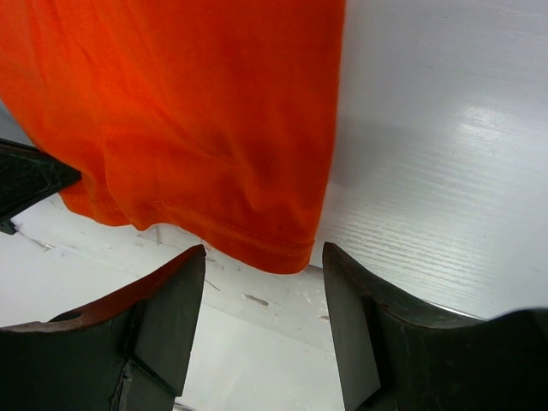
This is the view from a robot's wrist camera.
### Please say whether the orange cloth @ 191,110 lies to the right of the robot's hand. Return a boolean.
False

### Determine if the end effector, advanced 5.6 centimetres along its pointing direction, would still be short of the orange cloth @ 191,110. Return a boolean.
False

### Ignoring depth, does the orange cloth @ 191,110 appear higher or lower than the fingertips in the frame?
Higher

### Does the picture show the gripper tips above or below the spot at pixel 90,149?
Below

